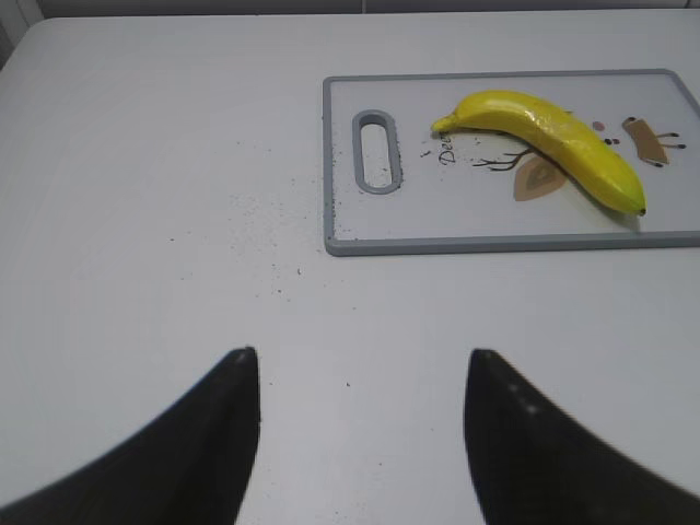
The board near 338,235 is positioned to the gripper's left.
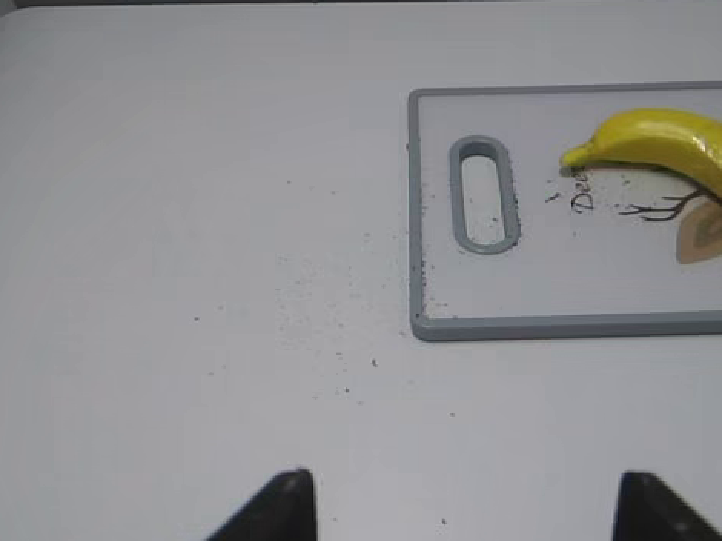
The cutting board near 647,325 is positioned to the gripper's right.
